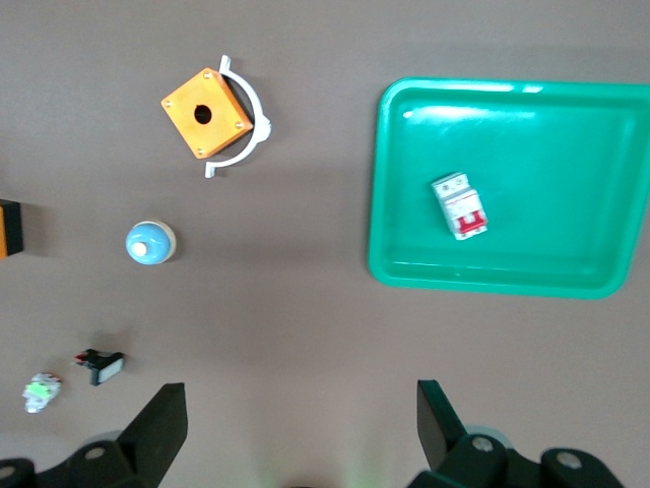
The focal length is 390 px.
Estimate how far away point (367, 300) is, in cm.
56.9
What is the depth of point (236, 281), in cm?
57.7
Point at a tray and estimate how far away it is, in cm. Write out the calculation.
Position in the image: (554, 155)
Opposite edges: (505, 293), (516, 82)
Apparent span = √((516 − 505)² + (293 − 82)²) = 211 px
True span ≈ 26.4 cm
Depth = focal length × true span ÷ apparent span = 390 × 26.4 ÷ 211 = 48.8 cm
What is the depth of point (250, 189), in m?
0.537
